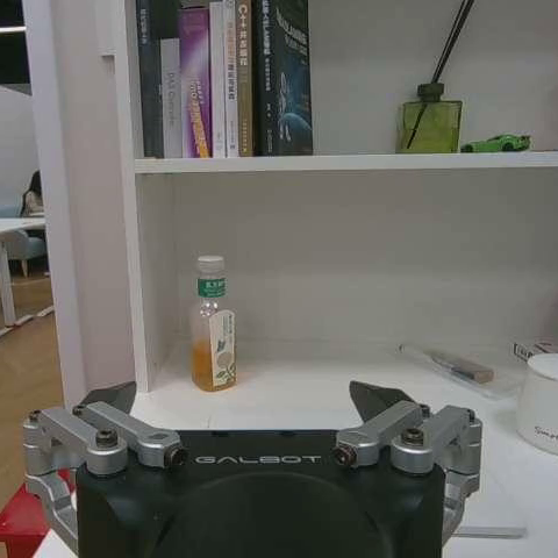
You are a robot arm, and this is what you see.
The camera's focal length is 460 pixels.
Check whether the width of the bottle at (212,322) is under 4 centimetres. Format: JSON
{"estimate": false}
